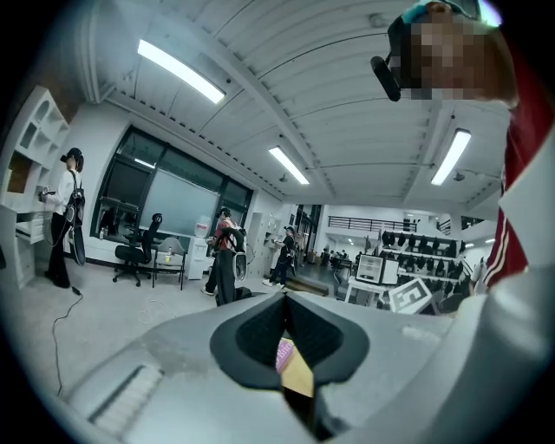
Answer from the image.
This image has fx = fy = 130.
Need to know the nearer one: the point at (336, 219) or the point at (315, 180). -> The nearer one is the point at (315, 180).
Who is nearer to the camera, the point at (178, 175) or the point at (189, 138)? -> Going with the point at (189, 138).
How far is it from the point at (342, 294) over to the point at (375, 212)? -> Just about 4.03 metres.
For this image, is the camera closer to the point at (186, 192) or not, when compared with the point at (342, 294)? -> No.
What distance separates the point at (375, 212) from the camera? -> Estimated at 4.55 metres.
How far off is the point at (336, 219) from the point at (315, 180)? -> They're about 2.56 metres apart.
